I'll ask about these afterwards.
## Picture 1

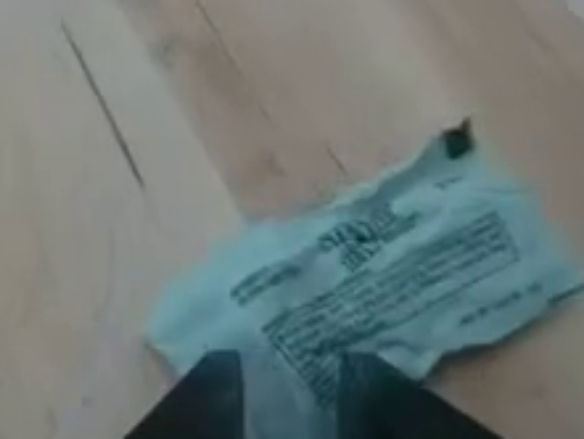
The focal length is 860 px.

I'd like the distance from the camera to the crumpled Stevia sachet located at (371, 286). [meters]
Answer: roughly 0.12 meters
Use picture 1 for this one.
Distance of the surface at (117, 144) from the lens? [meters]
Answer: roughly 0.13 meters
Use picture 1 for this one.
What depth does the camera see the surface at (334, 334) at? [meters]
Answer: roughly 0.12 meters
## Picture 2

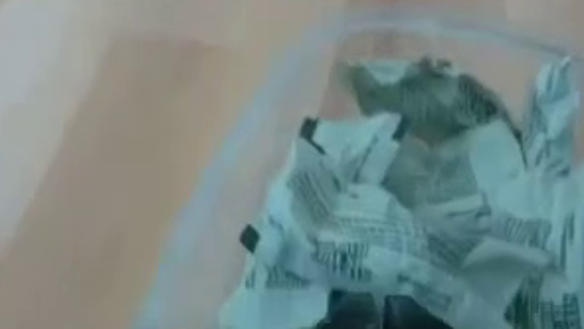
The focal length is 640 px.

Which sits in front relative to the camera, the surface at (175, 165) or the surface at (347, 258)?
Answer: the surface at (347, 258)
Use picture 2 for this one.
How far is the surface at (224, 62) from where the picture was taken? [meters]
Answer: roughly 0.22 meters
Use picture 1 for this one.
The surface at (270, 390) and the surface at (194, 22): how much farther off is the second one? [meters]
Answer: roughly 0.03 meters
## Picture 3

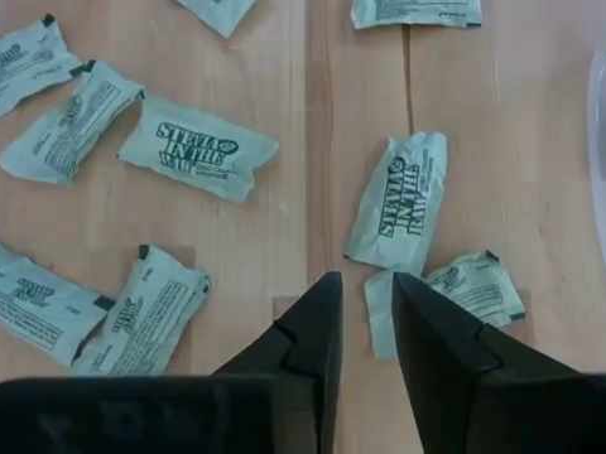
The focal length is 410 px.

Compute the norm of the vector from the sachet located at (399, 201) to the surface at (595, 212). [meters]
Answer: roughly 0.08 meters
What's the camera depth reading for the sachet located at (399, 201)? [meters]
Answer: roughly 0.16 meters
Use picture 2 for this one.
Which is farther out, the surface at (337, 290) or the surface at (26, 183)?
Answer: the surface at (26, 183)
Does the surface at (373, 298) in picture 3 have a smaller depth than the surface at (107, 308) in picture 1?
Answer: nope
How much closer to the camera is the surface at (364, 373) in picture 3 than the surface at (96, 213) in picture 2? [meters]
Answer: 0.03 meters
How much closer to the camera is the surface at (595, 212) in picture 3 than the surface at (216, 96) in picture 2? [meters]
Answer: 0.05 meters
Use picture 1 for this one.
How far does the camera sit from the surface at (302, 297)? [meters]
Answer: roughly 0.12 meters
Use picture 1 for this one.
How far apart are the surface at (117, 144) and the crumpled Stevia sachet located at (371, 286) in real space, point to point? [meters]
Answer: roughly 0.05 meters
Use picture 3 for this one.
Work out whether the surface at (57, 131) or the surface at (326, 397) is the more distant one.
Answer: the surface at (57, 131)
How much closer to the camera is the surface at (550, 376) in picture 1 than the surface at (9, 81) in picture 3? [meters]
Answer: 0.06 meters
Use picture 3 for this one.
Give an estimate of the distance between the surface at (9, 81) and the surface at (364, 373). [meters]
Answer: roughly 0.19 meters
